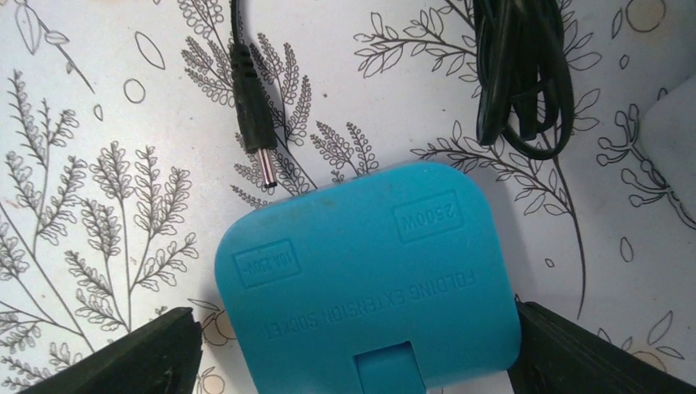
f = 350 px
1. If the black plug at (254, 118) were in the middle of the frame, which direction, right or left, would the camera turn to put the teal plug at (361, 277) there instead?
right
2. Poking the black plug at (254, 118) so it drifts away from the teal plug at (361, 277): left or right side, as the camera sees it?
right
3. Suppose a haze effect is added that grows stronger toward the bottom of the picture; which of the teal plug at (361, 277) or the black plug at (254, 118) looks hazier?
the teal plug
